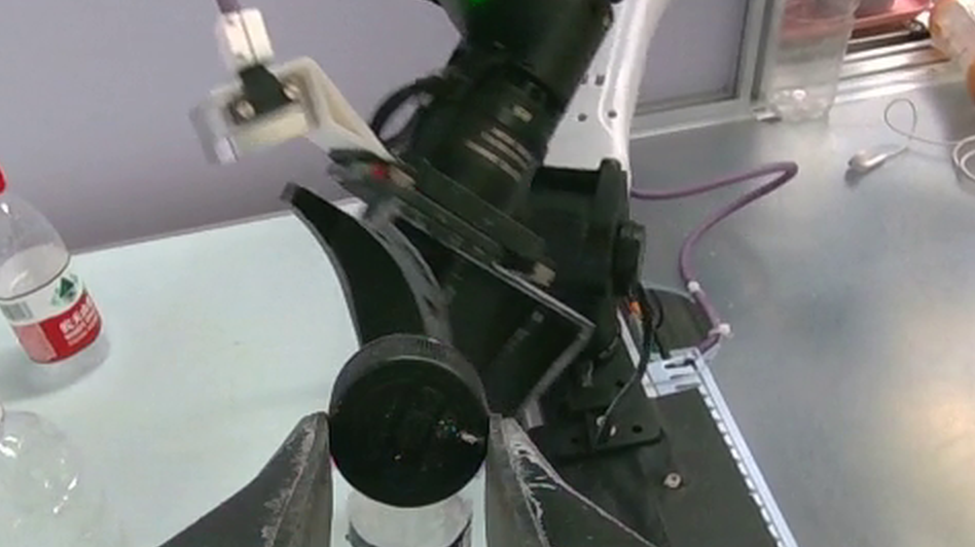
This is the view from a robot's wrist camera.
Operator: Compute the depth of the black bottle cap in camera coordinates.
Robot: 14.0 cm
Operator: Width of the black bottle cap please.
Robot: 2.8 cm
